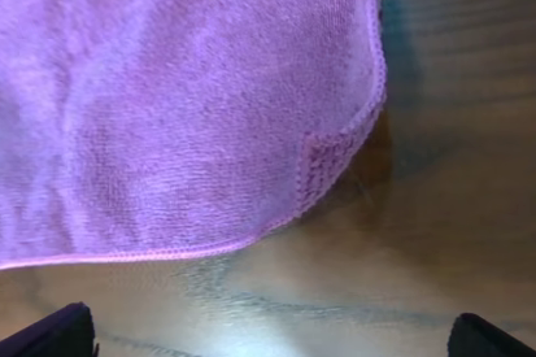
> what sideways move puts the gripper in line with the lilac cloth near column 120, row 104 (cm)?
left: 6.7 cm
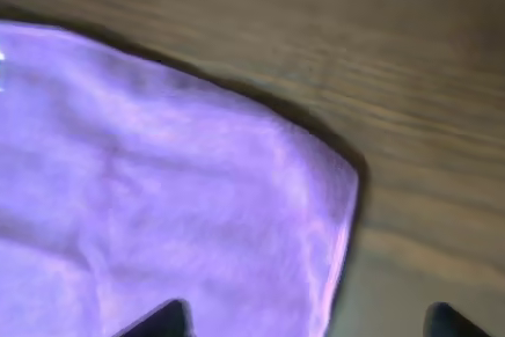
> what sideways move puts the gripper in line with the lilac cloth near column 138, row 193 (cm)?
left: 10.8 cm
